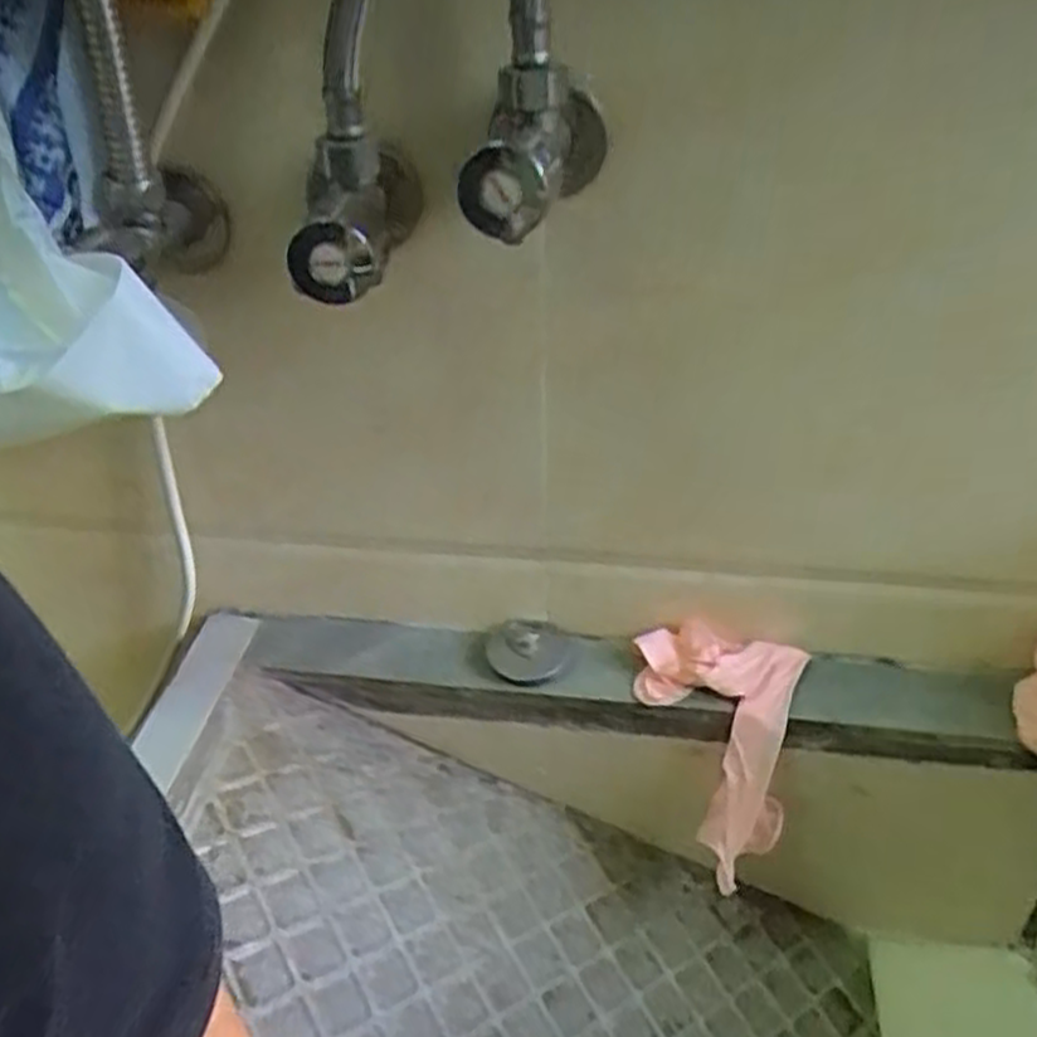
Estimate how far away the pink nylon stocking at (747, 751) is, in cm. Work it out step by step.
Endpoints: (767, 641), (725, 896)
Actual size ≈ 13.4 cm
Size in the image = √((767 − 725)² + (896 − 641)²) = 258 px
Focal length ≈ 970 px
Depth = focal length × actual size ÷ size in the image = 970 × 13.4 ÷ 258 = 50.4 cm
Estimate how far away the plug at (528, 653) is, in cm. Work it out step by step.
Endpoints: (484, 652), (573, 652)
Actual size ≈ 4.8 cm
Size in the image = 573 − 484 = 89 px
Depth = focal length × actual size ÷ size in the image = 970 × 4.8 ÷ 89 = 52.3 cm
